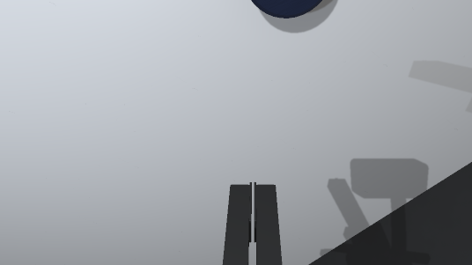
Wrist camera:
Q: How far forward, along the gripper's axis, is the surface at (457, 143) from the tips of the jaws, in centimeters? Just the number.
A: 23.9
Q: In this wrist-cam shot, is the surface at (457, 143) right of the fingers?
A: Yes
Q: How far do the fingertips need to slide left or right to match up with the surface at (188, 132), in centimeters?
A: left: 9.1
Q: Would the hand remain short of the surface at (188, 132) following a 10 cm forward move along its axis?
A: Yes
